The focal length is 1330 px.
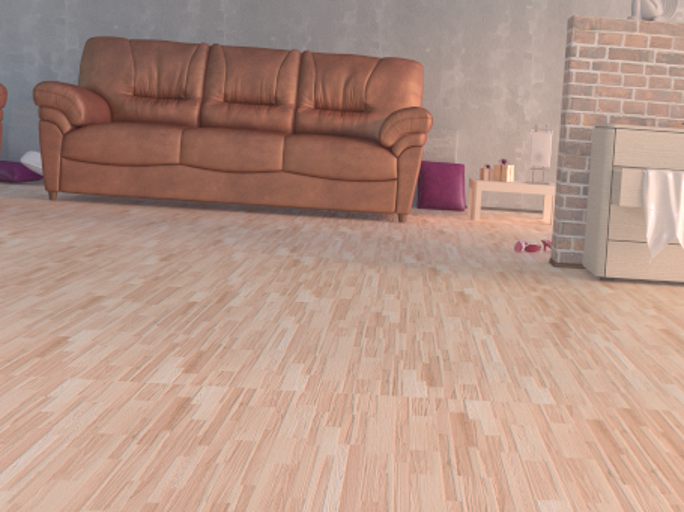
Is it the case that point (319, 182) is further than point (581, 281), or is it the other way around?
point (319, 182)

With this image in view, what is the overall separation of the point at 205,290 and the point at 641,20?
2.32 metres

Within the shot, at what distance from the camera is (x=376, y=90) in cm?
810

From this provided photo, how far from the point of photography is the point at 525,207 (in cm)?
916

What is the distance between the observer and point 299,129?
8039 mm

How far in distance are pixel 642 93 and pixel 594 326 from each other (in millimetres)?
1875

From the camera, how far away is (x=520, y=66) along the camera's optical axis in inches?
357

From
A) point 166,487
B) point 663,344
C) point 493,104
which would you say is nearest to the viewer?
point 166,487

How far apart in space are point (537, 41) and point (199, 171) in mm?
2812

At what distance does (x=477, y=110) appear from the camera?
9.11 metres

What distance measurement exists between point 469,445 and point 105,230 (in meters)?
3.87

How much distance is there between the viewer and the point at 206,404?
8.51 feet

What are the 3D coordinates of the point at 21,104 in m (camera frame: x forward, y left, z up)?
(9.07, 2.09, 1.01)

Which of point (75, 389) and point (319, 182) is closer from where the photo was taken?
point (75, 389)

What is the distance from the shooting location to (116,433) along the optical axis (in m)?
2.34

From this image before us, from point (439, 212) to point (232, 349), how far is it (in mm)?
5471

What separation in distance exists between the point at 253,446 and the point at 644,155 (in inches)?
123

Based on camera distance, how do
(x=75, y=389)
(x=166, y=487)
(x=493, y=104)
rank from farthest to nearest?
(x=493, y=104) > (x=75, y=389) > (x=166, y=487)

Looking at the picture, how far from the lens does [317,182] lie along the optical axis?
294 inches

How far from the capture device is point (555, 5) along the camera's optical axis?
9010 mm

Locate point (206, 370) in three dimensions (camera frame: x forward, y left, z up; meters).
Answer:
(2.93, 0.29, -0.24)

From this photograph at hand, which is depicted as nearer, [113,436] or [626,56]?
[113,436]

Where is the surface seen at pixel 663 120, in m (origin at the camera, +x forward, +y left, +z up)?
(5.46, -1.34, 0.57)
